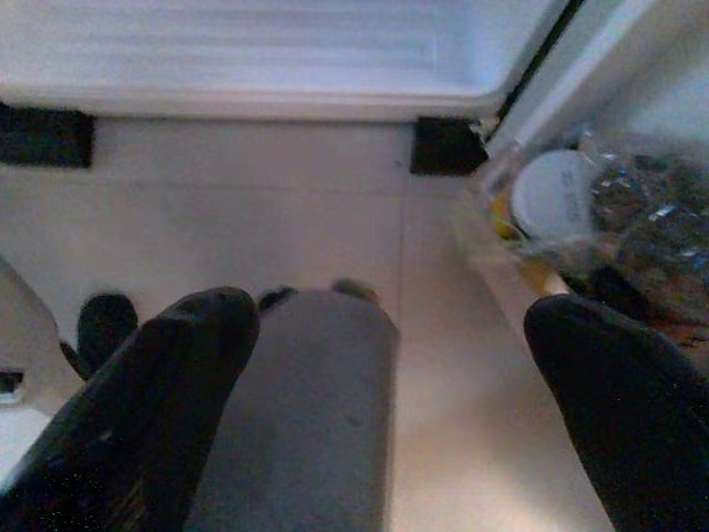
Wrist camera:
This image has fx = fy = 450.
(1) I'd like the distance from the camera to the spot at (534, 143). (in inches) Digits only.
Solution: 12.9
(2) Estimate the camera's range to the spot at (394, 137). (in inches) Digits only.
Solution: 21.4
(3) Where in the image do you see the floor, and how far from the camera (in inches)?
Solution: (277, 222), 21.6 inches
